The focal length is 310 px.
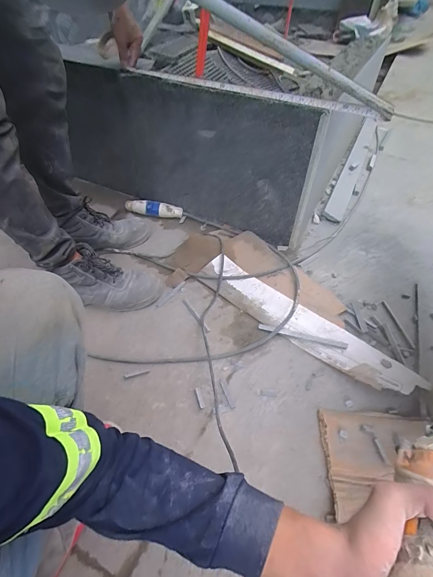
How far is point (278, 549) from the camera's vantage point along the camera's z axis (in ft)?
0.77

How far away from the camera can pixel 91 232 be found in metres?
0.88

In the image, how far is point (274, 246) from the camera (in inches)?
38.79

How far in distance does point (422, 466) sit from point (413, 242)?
1002mm

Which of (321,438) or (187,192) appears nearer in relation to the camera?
(321,438)

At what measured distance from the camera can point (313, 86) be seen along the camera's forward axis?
0.86 m

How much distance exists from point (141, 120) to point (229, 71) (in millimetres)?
1613

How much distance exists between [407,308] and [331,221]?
16.16 inches

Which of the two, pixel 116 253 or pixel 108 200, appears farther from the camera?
pixel 108 200

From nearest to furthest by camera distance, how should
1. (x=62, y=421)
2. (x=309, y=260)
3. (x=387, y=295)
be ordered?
(x=62, y=421) → (x=387, y=295) → (x=309, y=260)

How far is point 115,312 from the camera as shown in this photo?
0.79 m

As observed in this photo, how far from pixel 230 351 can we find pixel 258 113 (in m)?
0.60

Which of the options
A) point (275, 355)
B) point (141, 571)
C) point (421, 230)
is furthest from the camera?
point (421, 230)

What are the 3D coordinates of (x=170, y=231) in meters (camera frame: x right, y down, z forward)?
(-0.154, -0.190, 1.043)

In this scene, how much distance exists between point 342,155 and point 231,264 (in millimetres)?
943

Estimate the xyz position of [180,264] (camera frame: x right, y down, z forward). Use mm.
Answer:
(-106, -70, 925)

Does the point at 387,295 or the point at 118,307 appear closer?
the point at 118,307

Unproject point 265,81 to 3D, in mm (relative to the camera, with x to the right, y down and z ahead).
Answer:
(358, -1506, 2258)

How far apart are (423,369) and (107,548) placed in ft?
2.34

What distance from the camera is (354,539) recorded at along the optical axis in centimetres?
22.0

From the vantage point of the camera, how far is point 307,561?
0.742 ft

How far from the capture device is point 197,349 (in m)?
0.72

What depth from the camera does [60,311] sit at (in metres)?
0.28
